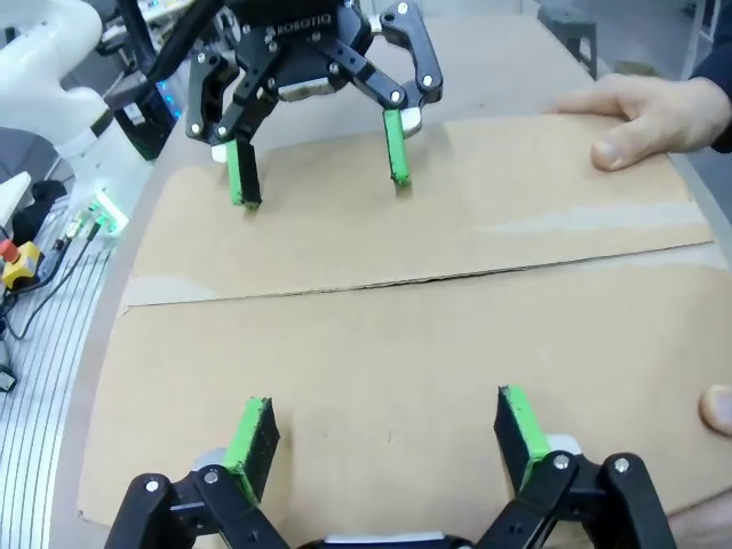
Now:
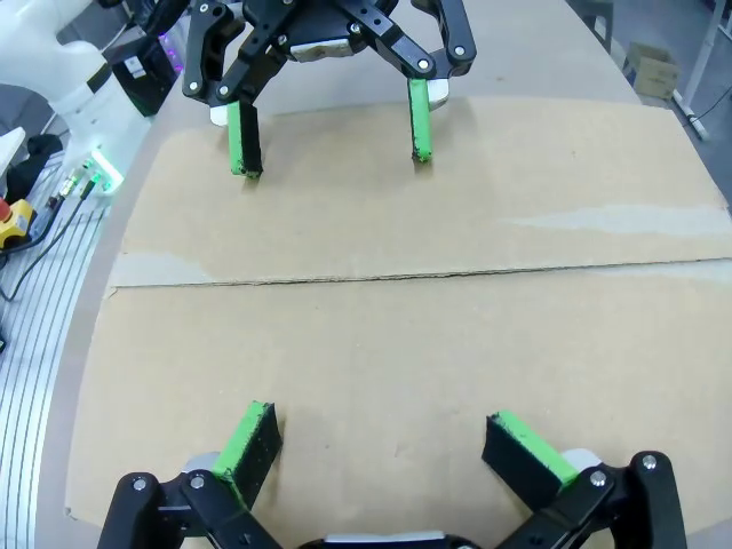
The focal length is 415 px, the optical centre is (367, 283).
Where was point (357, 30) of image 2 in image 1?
[335, 69]
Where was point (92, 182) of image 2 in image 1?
[97, 224]
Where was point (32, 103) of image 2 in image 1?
[36, 148]
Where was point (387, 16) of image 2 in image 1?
[361, 54]
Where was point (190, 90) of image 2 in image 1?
[192, 132]
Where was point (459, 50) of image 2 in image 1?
[427, 79]
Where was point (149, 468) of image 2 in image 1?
[159, 470]
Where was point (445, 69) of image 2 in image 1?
[416, 98]
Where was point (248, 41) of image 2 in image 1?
[241, 85]
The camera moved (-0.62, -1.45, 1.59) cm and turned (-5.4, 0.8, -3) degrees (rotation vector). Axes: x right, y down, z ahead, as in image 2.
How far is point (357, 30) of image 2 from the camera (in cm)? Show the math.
In image 1: (335, 69)
Lens distortion: too large to triangulate
Depth by eye ≈ 17.7 cm
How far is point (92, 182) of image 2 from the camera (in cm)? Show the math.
In image 1: (97, 224)
Lens distortion: too large to triangulate
Depth by eye ≈ 56.3 cm
